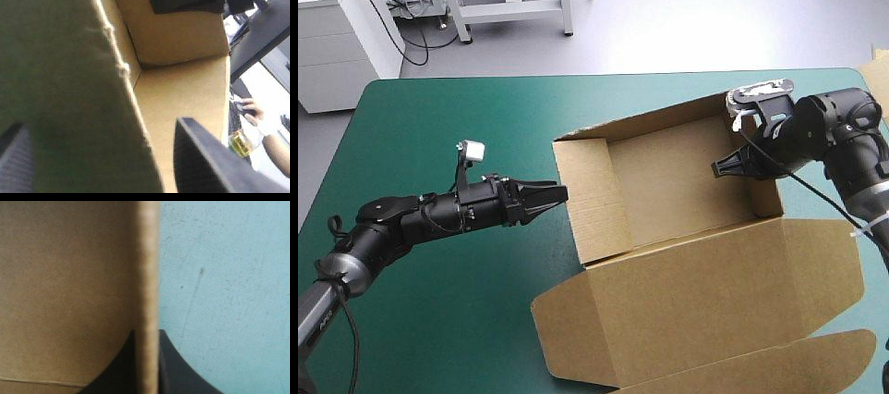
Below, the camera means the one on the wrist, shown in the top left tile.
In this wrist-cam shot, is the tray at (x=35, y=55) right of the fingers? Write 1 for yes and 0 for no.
0

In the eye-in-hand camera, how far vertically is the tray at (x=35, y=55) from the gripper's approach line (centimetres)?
up by 3.0 cm

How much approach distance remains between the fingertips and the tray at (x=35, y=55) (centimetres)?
0.7 cm

